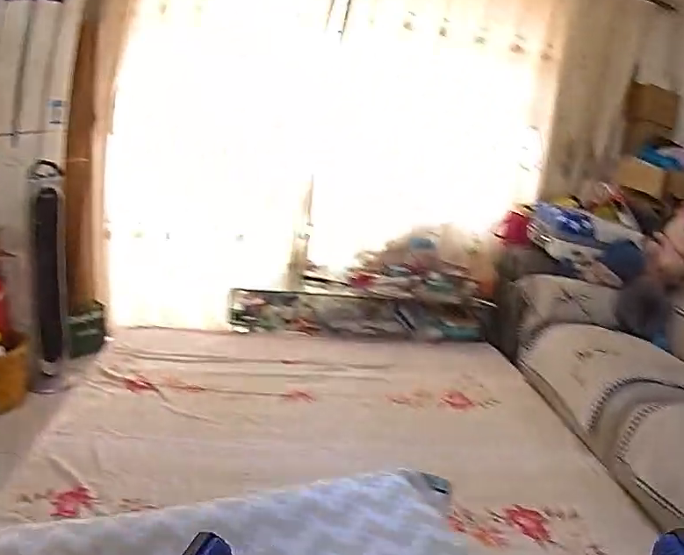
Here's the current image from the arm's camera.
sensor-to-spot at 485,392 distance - 200 centimetres
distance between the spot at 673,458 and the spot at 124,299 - 259 centimetres
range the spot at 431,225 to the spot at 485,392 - 110 centimetres
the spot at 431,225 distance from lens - 283 centimetres
